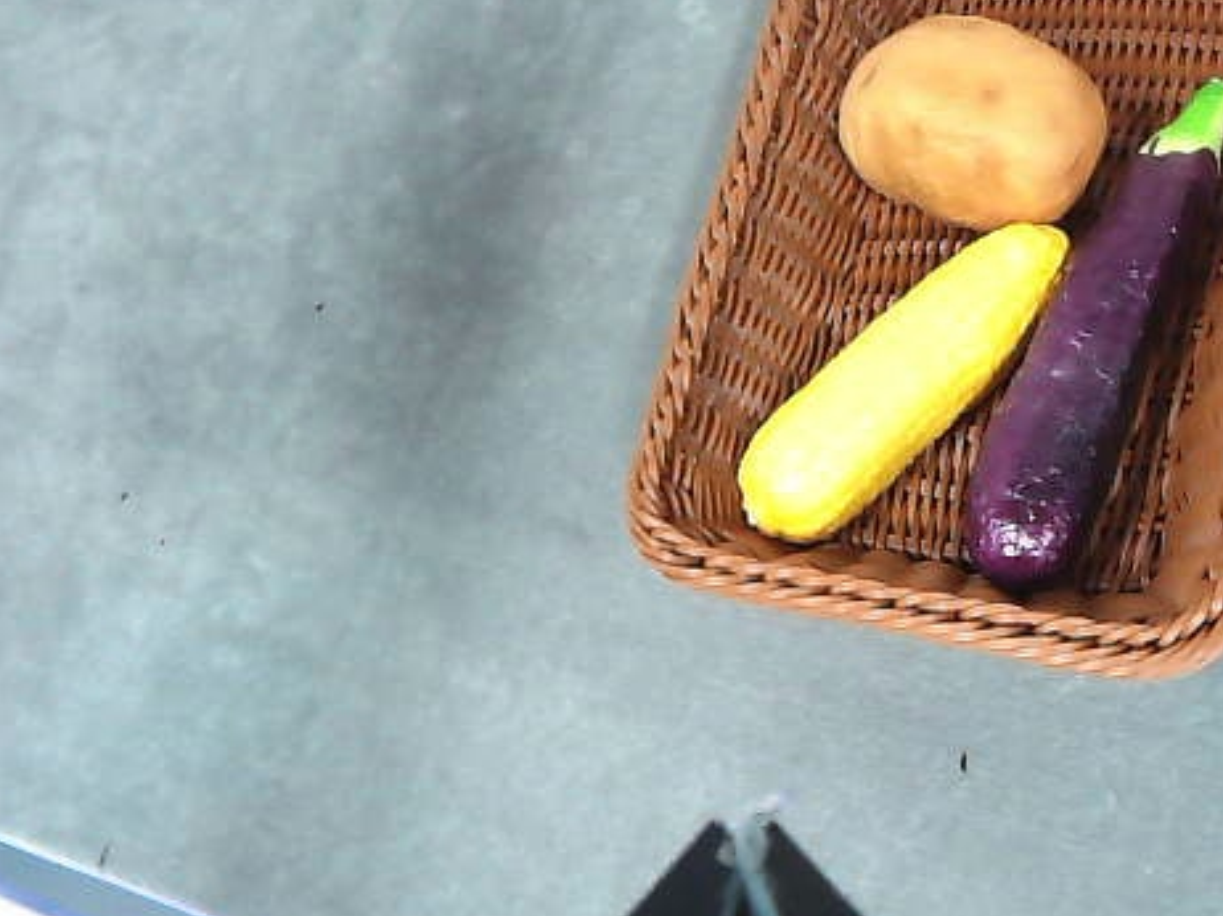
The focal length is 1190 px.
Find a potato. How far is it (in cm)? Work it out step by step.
Pixel: (975, 117)
Endpoints: (855, 63), (1087, 179)
Span in pixels = √((1087 - 855)² + (179 - 63)²) = 259 px
Actual span ≈ 8.7 cm
Distance from the camera = focal length · actual span / span in pixels = 1190 · 8.7 / 259 = 40.0 cm
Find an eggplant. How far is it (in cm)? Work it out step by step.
Pixel: (1102, 329)
Endpoints: (998, 583), (1184, 107)
Span in pixels = √((1184 - 998)² + (583 - 107)²) = 511 px
Actual span ≈ 16.3 cm
Distance from the camera = focal length · actual span / span in pixels = 1190 · 16.3 / 511 = 38.0 cm
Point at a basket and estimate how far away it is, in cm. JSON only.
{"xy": [708, 514], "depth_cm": 39.0}
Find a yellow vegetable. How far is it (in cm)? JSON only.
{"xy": [898, 385], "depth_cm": 37.0}
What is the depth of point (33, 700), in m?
0.513
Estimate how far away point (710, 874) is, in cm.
11.1
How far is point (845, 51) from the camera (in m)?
0.424
